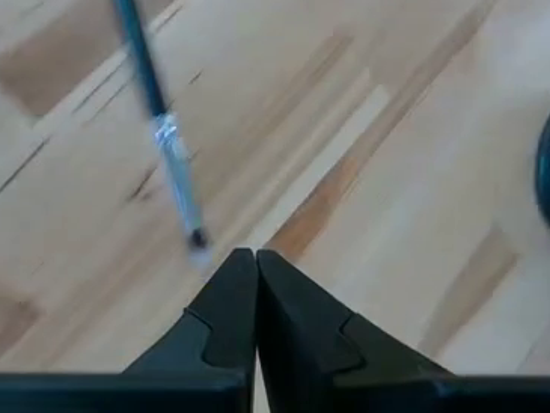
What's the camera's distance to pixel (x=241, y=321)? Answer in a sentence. That's 0.072 meters.
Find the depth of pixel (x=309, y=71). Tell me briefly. Around 0.189 meters.
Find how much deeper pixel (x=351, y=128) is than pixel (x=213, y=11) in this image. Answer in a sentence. Pixel (x=351, y=128) is farther by 0.039 meters.
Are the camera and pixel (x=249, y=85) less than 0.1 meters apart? no
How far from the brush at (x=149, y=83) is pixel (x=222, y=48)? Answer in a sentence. The distance is about 0.030 meters.
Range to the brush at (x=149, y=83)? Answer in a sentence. That's 0.154 meters.
